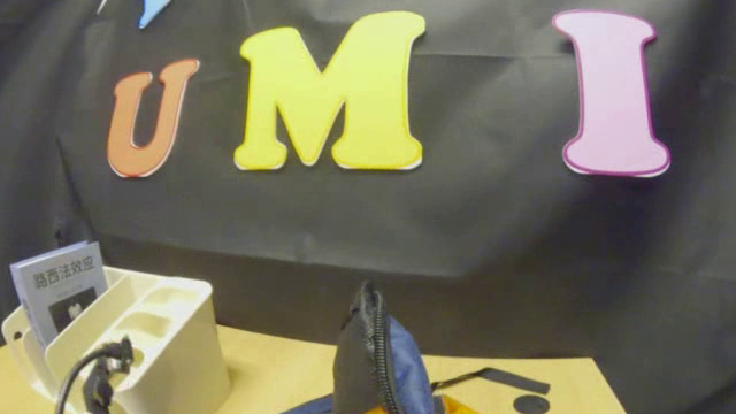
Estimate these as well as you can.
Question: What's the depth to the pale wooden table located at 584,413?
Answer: 15.7 inches

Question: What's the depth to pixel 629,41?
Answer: 16.1 inches

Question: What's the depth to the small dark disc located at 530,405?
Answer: 17.4 inches

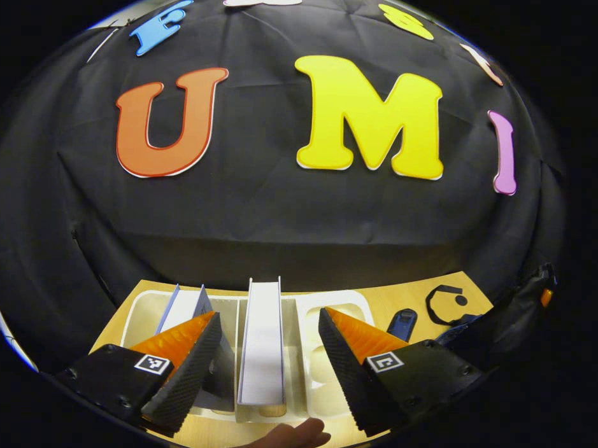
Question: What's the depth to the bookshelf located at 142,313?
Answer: 8.1 inches

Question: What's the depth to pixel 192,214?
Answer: 15.7 inches

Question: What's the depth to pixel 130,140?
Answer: 11.9 inches

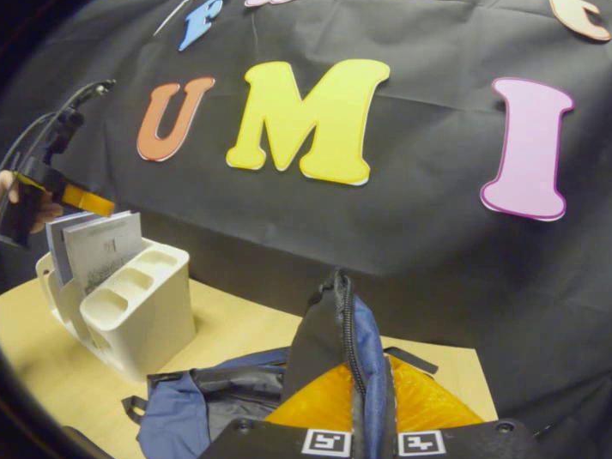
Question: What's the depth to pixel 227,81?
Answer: 25.3 inches

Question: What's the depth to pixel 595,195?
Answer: 11.9 inches

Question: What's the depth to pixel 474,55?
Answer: 15.2 inches

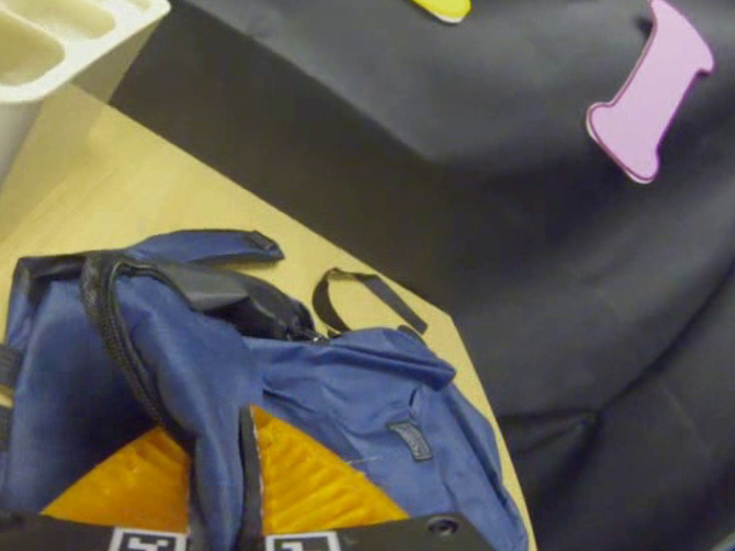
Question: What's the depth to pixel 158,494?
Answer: 3.4 inches

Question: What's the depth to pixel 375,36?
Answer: 19.9 inches

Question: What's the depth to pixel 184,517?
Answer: 3.2 inches

